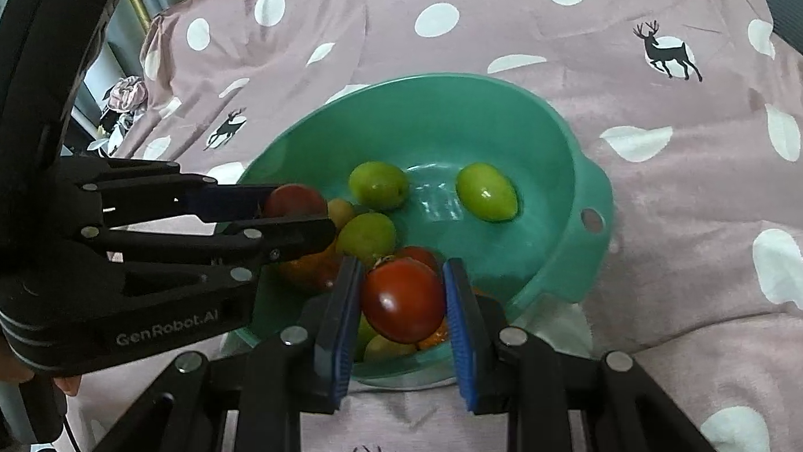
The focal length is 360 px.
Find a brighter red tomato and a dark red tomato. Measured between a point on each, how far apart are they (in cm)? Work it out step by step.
Brighter red tomato: at (405, 298), depth ~ 10.5 cm
Dark red tomato: at (294, 201), depth ~ 16.7 cm
Offset across the image ~ 6.0 cm
Depth offset = 16.7 - 10.5 = 6.2 cm
Distance = sqrt(offset across the image**2 + depth offset**2) = sqrt(6.0**2 + 6.2**2) = 8.6 cm
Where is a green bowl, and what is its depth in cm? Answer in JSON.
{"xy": [579, 171], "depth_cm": 14.0}
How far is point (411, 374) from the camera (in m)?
0.111
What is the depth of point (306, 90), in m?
0.476
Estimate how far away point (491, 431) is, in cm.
13.2
